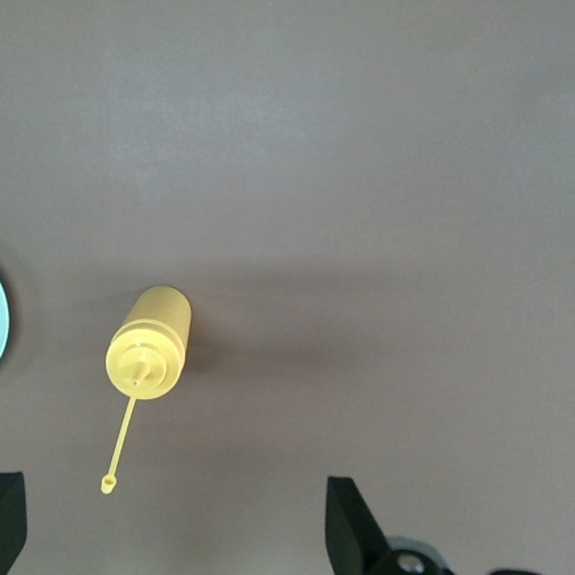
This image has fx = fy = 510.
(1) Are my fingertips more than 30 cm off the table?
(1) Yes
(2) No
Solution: 1
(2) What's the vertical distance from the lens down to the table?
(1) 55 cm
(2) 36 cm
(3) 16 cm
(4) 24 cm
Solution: 1
